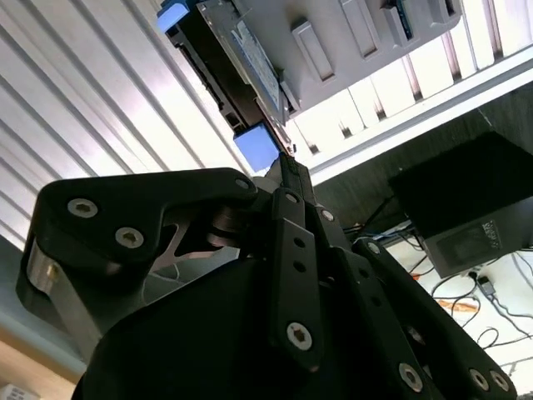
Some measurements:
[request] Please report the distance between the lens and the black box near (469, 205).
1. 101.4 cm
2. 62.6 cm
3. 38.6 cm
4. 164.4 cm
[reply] 1. 101.4 cm
